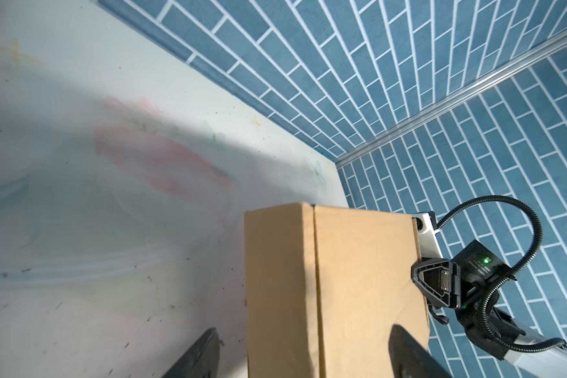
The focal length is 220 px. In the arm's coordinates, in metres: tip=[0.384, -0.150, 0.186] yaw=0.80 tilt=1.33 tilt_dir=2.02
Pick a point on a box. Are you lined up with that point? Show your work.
Box: at (363, 283)
Where the gripper would land if it went straight down: (120, 367)
Offset right in the image ≈ 0.070 m
Offset up in the image ≈ 0.043 m
Image right, in the arm's axes = (cos(yaw), sin(yaw)) = (cos(0.80), sin(0.80)) = (0.697, 0.717)
Image up, in the arm's axes = (-sin(yaw), cos(yaw)) = (-0.717, 0.697)
Move = offset right · image right + offset up · image up = 0.070 · (0.697, 0.717) + 0.043 · (-0.717, 0.697) = (0.018, 0.080) m
New position = tip + move = (0.384, -0.150) + (0.018, 0.080) = (0.402, -0.070) m
Distance to move = √(0.018² + 0.080²) = 0.082 m
Lined up (within 0.02 m)? 0.082 ≥ 0.02, so no
